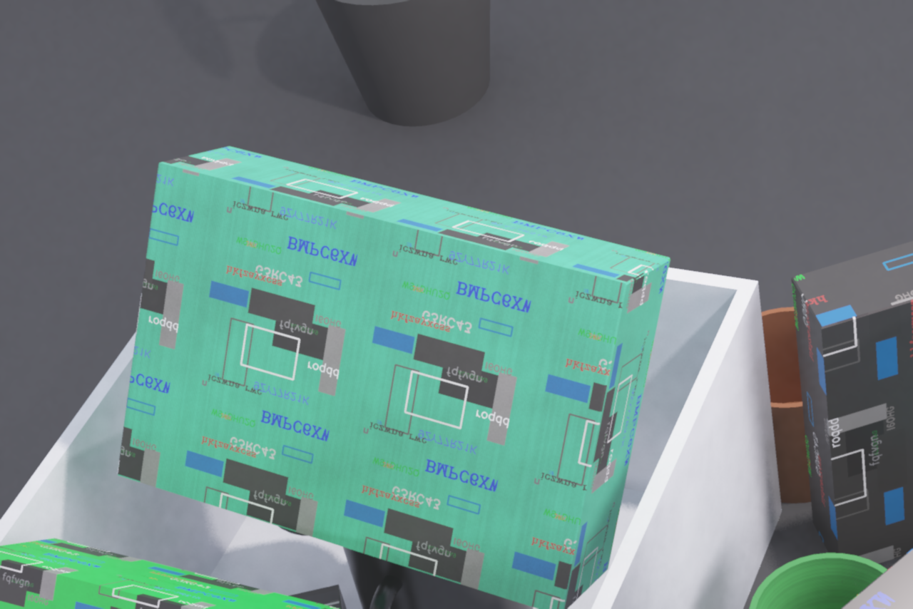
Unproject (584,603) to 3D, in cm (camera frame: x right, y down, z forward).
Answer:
(6.8, 15.9, 110.1)

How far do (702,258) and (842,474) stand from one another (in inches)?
10.97

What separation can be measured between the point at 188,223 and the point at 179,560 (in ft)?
0.847

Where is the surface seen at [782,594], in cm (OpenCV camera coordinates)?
(15.6, 13.9, 99.3)

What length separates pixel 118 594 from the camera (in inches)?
34.30

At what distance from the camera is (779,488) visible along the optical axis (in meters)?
1.116

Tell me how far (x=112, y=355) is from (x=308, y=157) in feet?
0.698

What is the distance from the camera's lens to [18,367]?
1.326m

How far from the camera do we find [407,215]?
92.2cm

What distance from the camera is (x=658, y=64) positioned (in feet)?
4.740

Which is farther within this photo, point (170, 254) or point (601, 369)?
point (170, 254)

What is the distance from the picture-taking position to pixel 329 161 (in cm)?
142.9

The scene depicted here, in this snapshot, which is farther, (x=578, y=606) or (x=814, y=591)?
(x=578, y=606)

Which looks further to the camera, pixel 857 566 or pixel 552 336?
pixel 857 566

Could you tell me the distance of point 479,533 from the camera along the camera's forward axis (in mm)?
915

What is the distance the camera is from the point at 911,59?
55.09 inches

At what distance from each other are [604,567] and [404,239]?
18.5 centimetres

